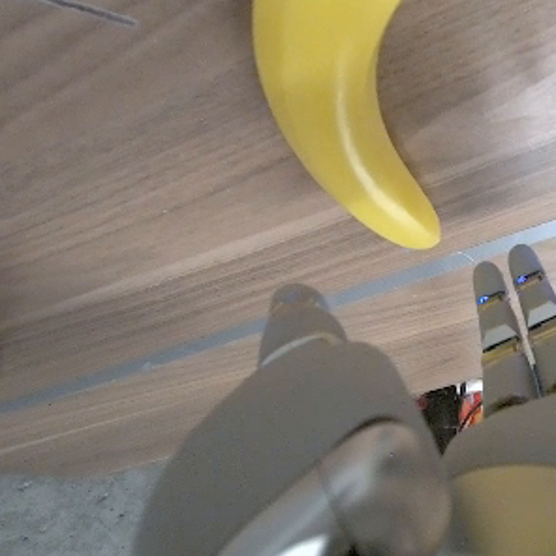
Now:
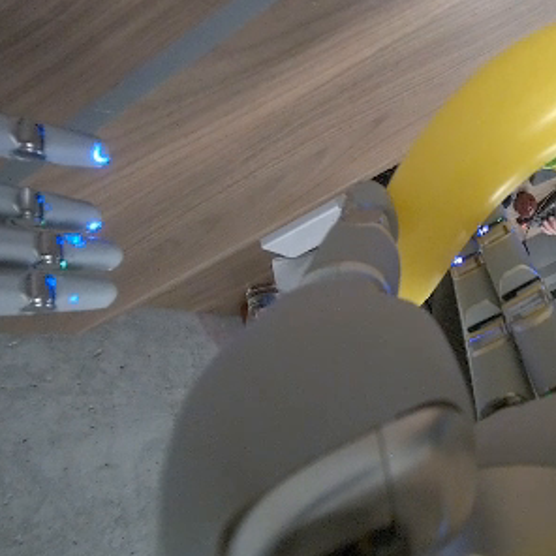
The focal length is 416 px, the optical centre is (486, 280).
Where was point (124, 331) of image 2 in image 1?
[138, 471]
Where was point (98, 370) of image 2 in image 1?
[96, 520]
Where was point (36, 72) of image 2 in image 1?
[134, 328]
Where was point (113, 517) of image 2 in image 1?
out of view
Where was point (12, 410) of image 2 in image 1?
out of view
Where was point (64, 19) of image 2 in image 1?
[175, 301]
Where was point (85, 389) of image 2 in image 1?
[75, 544]
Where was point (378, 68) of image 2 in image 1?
[460, 331]
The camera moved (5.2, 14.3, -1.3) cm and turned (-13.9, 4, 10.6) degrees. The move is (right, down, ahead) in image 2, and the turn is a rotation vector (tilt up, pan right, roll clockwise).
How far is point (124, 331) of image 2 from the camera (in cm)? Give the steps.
In image 1: (138, 471)
Lens distortion: small, but non-square pixels can throw off triangulation
Depth by eye ≈ 71.1 cm
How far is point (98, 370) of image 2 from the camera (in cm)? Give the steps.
In image 1: (96, 520)
Lens distortion: small, but non-square pixels can throw off triangulation
Depth by eye ≈ 65.1 cm
